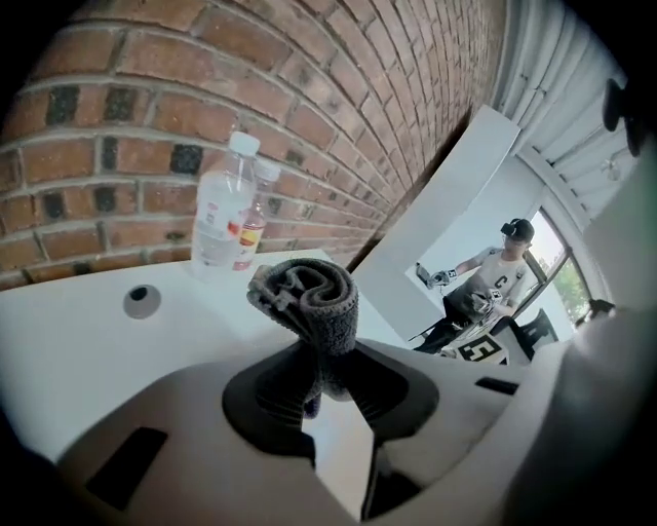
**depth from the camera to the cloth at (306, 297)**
8.2 cm

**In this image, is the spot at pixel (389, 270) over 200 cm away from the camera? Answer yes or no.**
No

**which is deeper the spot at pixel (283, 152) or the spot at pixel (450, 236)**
The spot at pixel (450, 236)

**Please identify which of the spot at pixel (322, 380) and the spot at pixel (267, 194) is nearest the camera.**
The spot at pixel (322, 380)

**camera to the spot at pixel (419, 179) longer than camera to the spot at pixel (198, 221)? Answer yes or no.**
Yes

